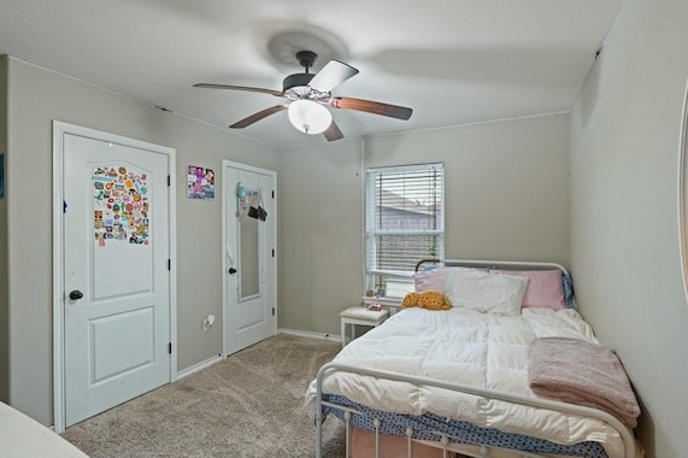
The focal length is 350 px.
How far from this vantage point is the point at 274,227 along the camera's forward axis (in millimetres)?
4373

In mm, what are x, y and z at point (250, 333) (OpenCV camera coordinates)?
(-1062, 1194, 4000)

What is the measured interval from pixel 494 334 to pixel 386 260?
1.80 metres

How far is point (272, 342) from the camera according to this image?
4090mm

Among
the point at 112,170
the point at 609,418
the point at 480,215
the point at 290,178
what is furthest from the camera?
the point at 290,178

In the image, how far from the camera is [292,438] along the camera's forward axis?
223cm

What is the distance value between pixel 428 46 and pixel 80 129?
96.5 inches

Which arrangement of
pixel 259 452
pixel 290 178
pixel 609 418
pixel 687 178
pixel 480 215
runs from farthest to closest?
pixel 290 178, pixel 480 215, pixel 259 452, pixel 609 418, pixel 687 178

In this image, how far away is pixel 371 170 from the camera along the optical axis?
3941mm

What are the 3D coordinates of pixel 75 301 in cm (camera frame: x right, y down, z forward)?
(-188, 52, 253)

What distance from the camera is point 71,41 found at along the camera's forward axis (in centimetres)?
206

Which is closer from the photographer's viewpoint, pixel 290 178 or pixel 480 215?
pixel 480 215

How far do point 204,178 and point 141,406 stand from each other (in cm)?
200

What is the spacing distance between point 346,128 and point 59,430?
11.0ft

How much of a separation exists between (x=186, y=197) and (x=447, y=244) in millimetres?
2611

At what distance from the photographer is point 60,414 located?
2.42 m

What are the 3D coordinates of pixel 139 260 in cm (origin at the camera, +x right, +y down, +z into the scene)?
(-167, 26, 292)

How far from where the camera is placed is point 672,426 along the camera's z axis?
1.13 meters

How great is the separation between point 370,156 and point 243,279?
2.01 m

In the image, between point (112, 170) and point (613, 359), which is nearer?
point (613, 359)

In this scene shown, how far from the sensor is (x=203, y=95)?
2831 mm

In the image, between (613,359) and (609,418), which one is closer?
(609,418)

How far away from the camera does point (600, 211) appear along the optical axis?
2.00 metres
